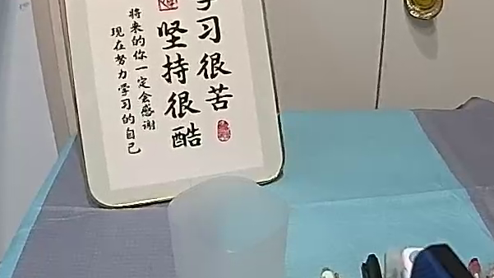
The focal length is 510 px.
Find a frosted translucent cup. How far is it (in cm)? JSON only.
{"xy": [228, 223], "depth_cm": 32.8}
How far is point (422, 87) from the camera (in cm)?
77.6
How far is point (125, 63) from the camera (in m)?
0.458
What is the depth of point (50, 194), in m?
0.476
